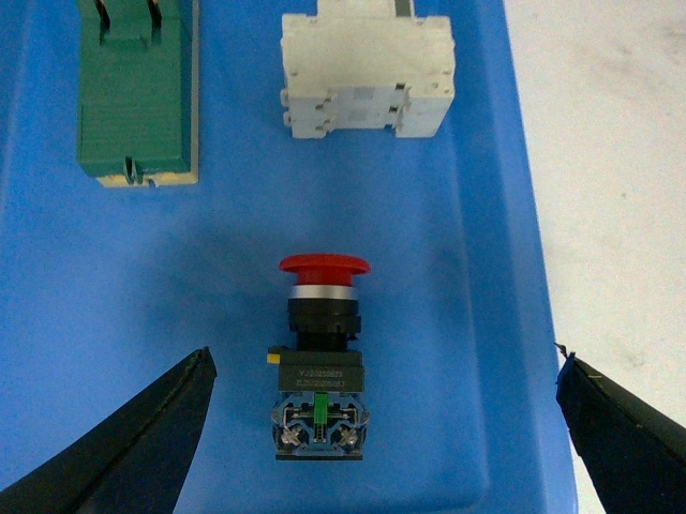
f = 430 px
forward distance from the gripper tips along the approach axis to the white block at pixel [366, 69] = 12 cm
the flat blue plastic tray at pixel [97, 301] forward distance from tips along the approach axis = 8 cm
sideways move to the green-topped block at pixel [135, 92] = 9 cm left
the green-topped block at pixel [135, 92] distance from lens = 18 cm
